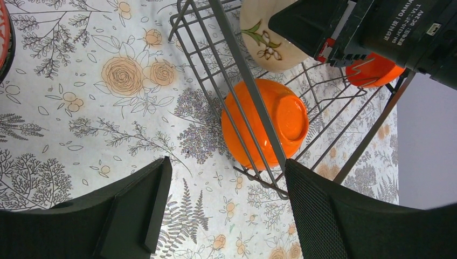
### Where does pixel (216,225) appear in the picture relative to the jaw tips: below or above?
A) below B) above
A

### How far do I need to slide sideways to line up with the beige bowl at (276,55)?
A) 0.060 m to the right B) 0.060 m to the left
A

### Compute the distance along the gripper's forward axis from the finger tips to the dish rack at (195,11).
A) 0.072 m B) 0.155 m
B

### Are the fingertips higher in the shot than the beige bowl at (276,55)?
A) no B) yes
A

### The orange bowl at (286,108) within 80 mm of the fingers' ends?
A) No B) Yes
A

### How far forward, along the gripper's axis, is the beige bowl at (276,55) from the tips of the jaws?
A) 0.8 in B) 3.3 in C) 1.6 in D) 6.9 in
D

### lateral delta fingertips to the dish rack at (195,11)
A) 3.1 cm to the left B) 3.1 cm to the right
A

